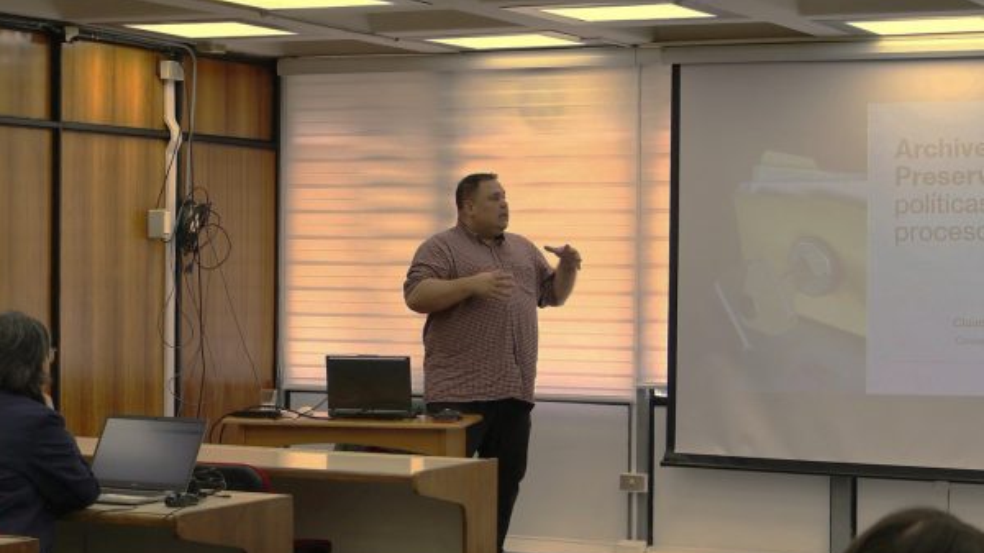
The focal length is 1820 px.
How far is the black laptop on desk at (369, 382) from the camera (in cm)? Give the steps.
Edges: (326, 386), (411, 386)
Real size ≈ 38.5 cm
Size in pixels = 411 − 326 = 85 px
Distance = focal length × real size / size in pixels = 1820 × 38.5 / 85 = 824.4 cm
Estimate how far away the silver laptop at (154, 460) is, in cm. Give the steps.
Edges: (91, 460), (197, 460)
Real size ≈ 32.5 cm
Size in pixels = 197 − 91 = 106 px
Distance = focal length × real size / size in pixels = 1820 × 32.5 / 106 = 558.0 cm
